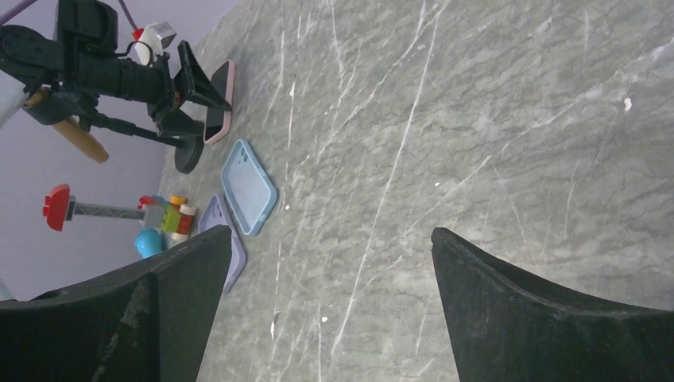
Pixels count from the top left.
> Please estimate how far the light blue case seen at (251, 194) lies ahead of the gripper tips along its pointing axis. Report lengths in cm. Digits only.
22.3
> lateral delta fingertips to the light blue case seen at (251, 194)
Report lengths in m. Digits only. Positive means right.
-0.124
